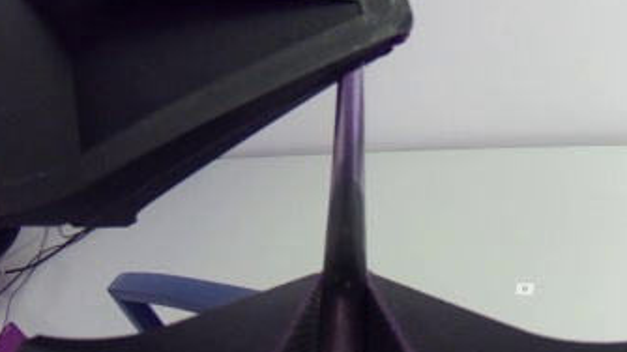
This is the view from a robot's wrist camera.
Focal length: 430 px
- How far does the camera sit from the spot at (14,263)? [centimeters] Roughly is fine. Leave out the unit.
= 91
- The spot at (551,137) — depth? [centimeters] Roughly is fine. Leave out the unit.
= 55
- Given the spot at (277,317) and the spot at (216,291), return the one farther from the camera.
= spot at (216,291)
- So which is further, the spot at (324,304) or the spot at (148,234)?
= spot at (148,234)
- what depth is the spot at (539,163) at
[centimeters] Roughly is fine. Leave out the unit.
= 52
